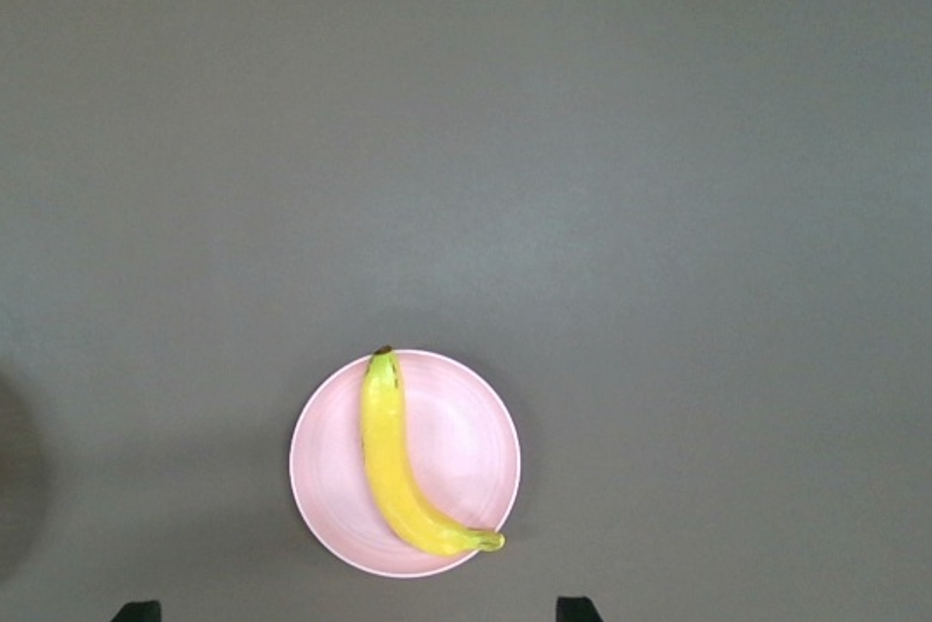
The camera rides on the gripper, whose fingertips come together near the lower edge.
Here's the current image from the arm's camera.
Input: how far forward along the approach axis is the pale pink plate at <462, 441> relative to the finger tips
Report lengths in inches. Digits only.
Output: 16.6
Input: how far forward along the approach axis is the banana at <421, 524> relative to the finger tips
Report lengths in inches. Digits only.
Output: 15.4
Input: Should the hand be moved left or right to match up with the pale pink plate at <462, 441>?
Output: right
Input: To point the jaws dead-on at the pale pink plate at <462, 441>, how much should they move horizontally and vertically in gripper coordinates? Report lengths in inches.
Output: 2.6 to the right and 2.1 down
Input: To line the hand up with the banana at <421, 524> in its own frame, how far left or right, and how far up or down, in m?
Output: 0.029 to the right and 0.119 down
